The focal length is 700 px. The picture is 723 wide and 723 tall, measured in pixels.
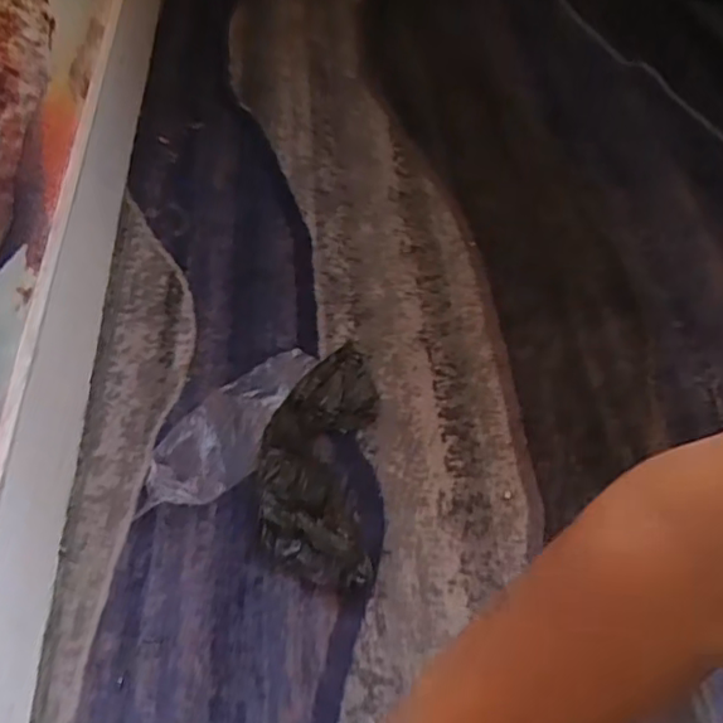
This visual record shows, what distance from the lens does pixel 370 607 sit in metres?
0.50

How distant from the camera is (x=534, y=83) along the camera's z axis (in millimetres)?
769

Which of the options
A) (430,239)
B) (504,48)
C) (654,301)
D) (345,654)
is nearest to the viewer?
(345,654)

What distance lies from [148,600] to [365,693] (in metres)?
0.17

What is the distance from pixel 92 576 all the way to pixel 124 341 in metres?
0.21

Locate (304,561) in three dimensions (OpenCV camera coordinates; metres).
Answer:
(-0.042, 0.147, 0.519)

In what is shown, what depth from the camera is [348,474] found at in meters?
0.56

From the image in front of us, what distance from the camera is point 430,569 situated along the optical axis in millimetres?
513

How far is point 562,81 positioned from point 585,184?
139 millimetres

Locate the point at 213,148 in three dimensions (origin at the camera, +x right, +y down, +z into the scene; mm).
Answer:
(-159, -230, 758)

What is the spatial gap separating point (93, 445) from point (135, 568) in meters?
0.12

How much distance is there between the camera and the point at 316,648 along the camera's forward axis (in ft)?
1.59

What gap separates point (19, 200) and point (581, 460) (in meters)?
0.48

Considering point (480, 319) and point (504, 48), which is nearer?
point (480, 319)

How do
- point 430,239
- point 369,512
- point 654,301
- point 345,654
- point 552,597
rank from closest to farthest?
point 552,597, point 345,654, point 369,512, point 654,301, point 430,239

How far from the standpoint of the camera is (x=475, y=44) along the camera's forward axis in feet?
3.05

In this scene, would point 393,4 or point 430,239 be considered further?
point 393,4

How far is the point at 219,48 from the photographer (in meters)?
0.82

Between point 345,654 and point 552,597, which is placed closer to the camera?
point 552,597

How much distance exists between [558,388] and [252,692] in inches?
13.09

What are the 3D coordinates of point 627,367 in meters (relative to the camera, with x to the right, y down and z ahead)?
(0.225, 0.005, 0.596)

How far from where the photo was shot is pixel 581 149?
2.498 feet

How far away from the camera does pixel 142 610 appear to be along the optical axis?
50.0 cm
